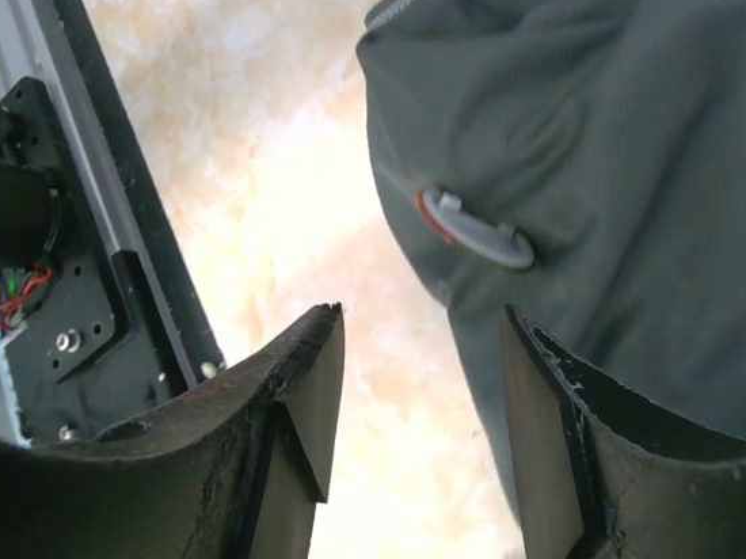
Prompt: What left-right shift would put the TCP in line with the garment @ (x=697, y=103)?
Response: right: 7.1 centimetres

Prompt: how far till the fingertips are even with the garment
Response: 4.1 centimetres

